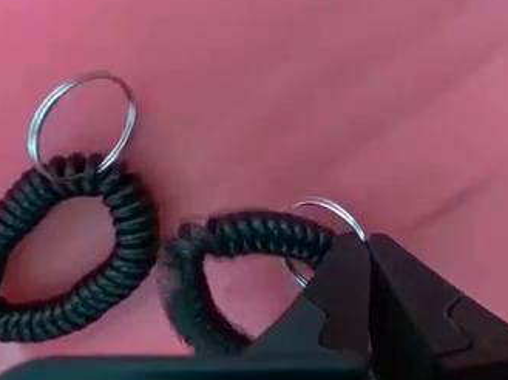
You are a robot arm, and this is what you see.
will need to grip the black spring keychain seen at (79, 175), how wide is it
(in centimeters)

Around 3.6 cm across.

